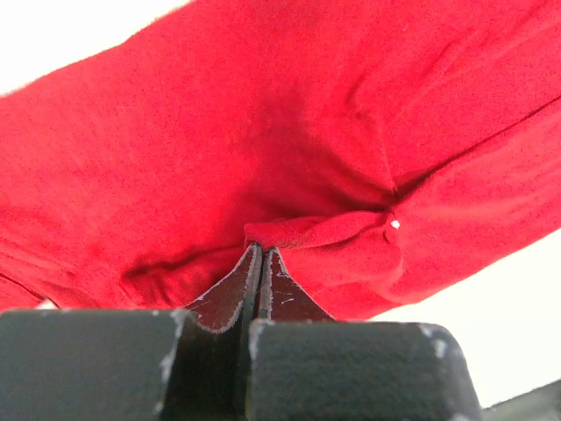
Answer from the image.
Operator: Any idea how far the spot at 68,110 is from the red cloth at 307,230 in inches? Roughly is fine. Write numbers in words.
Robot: Six inches.
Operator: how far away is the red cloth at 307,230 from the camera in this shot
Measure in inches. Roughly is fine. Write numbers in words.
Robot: Eight inches.
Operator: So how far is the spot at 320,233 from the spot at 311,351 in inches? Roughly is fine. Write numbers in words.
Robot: Seven inches.
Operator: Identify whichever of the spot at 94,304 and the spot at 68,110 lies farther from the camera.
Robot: The spot at 94,304.
